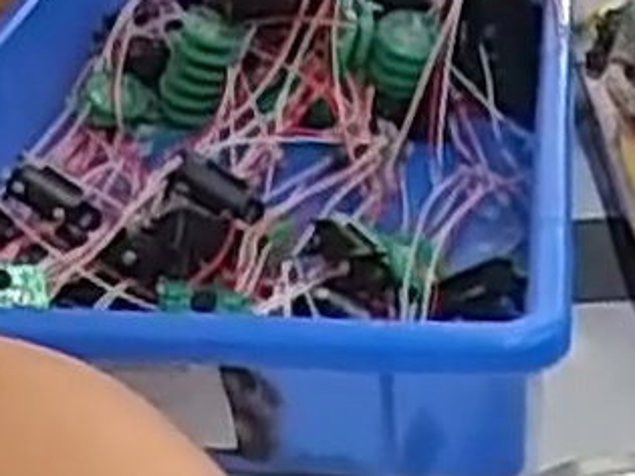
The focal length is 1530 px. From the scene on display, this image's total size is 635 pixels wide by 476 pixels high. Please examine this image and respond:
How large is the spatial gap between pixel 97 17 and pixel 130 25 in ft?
0.075

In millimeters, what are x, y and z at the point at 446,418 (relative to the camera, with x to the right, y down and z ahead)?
(36, 50, 432)

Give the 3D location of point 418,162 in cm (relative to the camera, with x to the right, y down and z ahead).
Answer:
(4.0, -3.0, 61.2)

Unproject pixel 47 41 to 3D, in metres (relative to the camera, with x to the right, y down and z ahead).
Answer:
(-0.127, -0.093, 0.712)

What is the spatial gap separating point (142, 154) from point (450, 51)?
0.138 m

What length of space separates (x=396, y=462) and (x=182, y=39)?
0.934 ft

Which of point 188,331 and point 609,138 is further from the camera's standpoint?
point 609,138

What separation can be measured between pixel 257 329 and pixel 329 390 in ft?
0.090

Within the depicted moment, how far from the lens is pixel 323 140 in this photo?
581mm

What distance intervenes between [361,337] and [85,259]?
0.127 meters

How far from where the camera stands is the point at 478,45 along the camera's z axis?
0.647 m

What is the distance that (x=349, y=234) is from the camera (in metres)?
0.519

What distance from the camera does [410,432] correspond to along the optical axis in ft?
1.436

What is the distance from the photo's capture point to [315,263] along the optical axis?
0.512 m

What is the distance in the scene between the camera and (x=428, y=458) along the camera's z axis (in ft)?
1.454

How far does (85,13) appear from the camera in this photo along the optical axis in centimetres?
71.5

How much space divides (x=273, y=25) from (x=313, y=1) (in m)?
0.020

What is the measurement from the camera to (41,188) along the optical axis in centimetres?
52.4

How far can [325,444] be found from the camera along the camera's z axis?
45.1 cm
